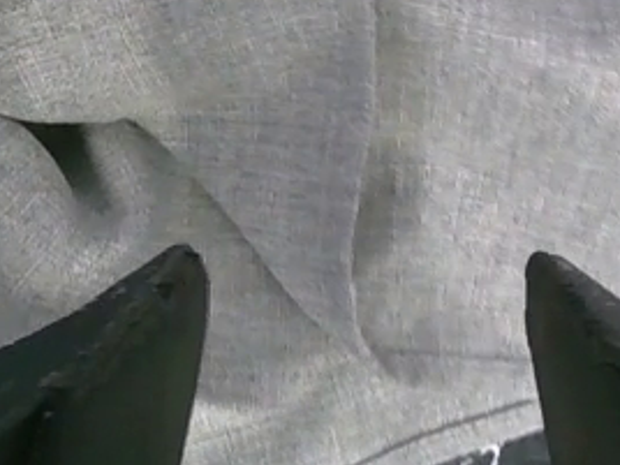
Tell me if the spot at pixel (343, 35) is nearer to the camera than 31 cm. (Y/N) Y.
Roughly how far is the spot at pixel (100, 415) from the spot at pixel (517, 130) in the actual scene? About 11.9 cm.
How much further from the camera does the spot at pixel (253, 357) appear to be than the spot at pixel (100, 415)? 10.0 cm behind.
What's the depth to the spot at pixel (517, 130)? About 18.8 cm.
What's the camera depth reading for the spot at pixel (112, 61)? 17.8 cm from the camera.
